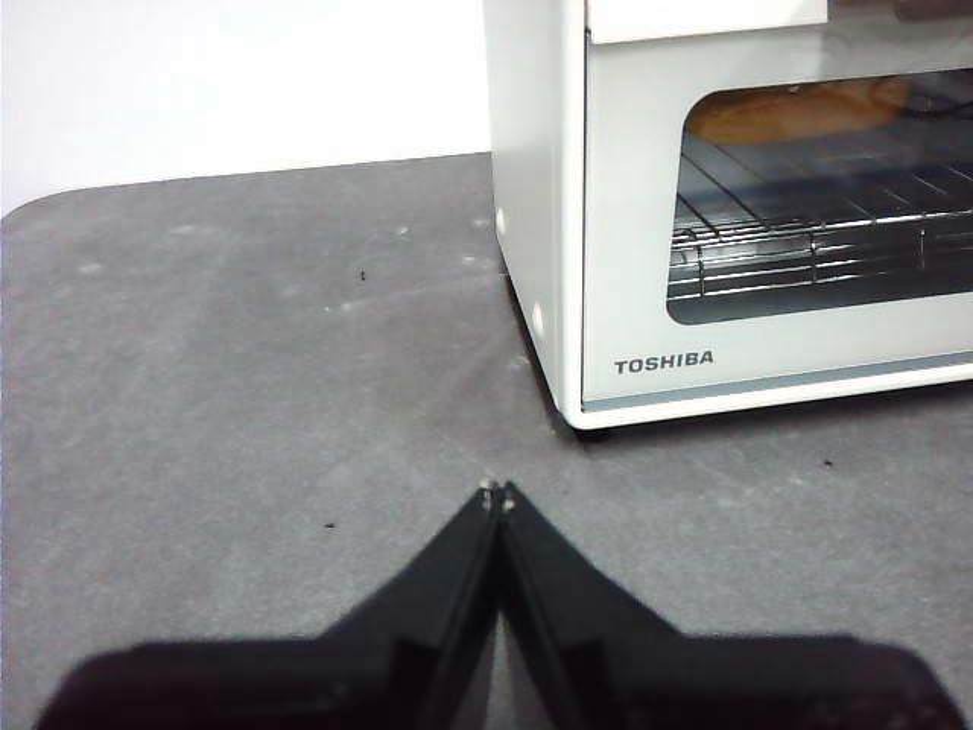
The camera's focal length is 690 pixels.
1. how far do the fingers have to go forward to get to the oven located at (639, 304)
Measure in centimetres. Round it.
13
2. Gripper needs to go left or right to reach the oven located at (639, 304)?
right
